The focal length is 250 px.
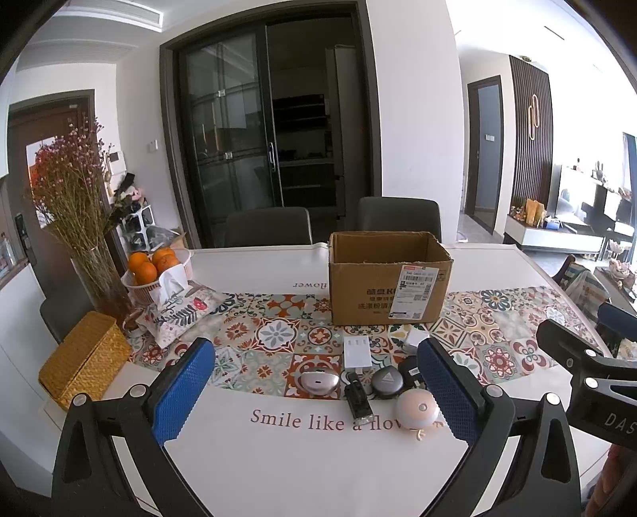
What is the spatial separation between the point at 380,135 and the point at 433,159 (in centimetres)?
39.7

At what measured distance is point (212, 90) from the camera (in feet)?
4.40

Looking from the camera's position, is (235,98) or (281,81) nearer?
(235,98)

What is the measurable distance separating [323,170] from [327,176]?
110 mm

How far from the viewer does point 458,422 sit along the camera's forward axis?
0.06m

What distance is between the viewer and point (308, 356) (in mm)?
448

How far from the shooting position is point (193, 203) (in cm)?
181.0

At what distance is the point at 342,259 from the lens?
57.5 centimetres

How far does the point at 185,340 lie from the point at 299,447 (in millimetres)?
357

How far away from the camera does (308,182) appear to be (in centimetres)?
340.7

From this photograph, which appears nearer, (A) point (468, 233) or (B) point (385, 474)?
(B) point (385, 474)

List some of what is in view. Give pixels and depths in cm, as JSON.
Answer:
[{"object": "tissue pouch", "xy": [179, 310], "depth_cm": 50.1}, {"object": "open cardboard box", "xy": [388, 278], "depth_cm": 42.6}, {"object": "silver case", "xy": [319, 381], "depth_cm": 36.4}, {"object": "pale round lamp", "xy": [417, 410], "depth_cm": 29.0}, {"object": "dark round case", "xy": [386, 382], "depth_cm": 34.9}, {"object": "white power strip", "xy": [357, 352], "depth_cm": 42.3}]

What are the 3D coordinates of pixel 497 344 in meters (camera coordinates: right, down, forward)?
(0.384, 0.158, 0.395)

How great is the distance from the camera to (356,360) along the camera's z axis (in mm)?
408

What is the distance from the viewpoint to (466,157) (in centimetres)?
300.2

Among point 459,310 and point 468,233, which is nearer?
point 459,310

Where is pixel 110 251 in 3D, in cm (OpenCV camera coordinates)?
(-185.0, -17.1, 163.3)

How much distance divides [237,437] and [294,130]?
364.3 centimetres
